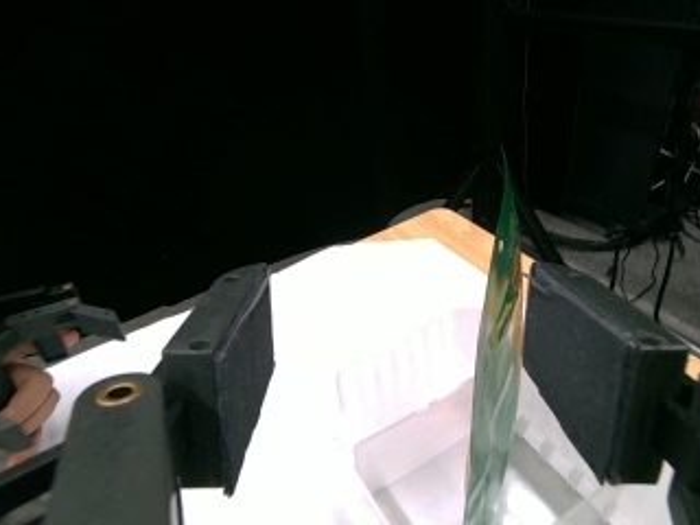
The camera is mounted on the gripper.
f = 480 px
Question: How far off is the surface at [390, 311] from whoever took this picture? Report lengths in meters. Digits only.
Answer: 0.501

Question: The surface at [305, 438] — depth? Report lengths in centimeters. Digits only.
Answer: 39.1

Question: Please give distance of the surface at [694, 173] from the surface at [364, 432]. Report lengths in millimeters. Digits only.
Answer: 1873

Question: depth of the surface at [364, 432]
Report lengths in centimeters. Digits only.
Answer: 34.6

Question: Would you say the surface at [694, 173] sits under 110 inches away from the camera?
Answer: Yes

